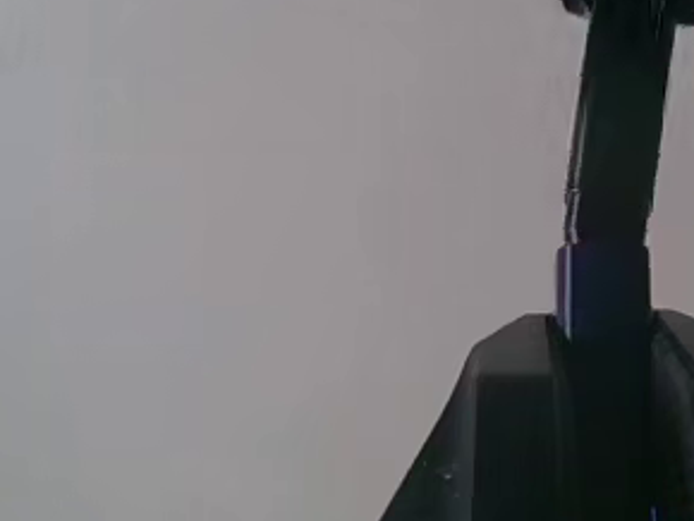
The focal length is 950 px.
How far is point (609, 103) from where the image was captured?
0.299 ft

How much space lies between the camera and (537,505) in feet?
0.214

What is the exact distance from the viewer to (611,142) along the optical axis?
0.301ft

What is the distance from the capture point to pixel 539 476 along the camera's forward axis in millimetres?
67

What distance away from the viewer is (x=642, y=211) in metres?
0.093

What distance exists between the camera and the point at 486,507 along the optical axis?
0.066 meters
